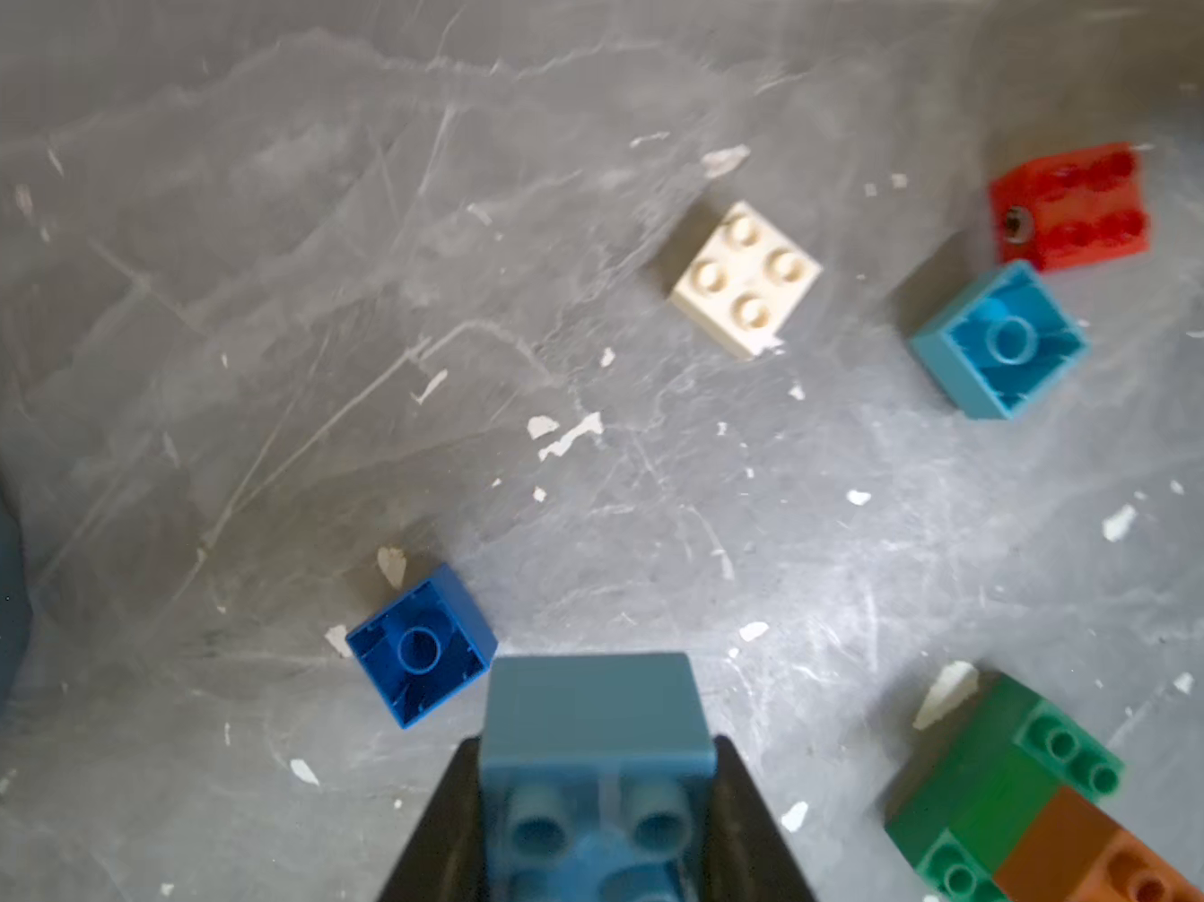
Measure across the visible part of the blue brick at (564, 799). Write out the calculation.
Actual span ≈ 3.0 cm
Opposite edges: (483, 802), (707, 795)
Span in pixels = √((707 - 483)² + (802 - 795)²) = 224 px
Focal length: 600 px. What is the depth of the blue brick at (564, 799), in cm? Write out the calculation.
Distance from the camera = focal length · actual span / span in pixels = 600 · 3.0 / 224 = 8.0 cm
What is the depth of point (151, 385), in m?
0.200
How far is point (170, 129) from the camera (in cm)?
20.0
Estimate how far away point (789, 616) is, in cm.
19.9
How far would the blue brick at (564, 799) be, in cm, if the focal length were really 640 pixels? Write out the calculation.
Distance from the camera = focal length · actual span / span in pixels = 640 · 3.0 / 224 = 8.6 cm
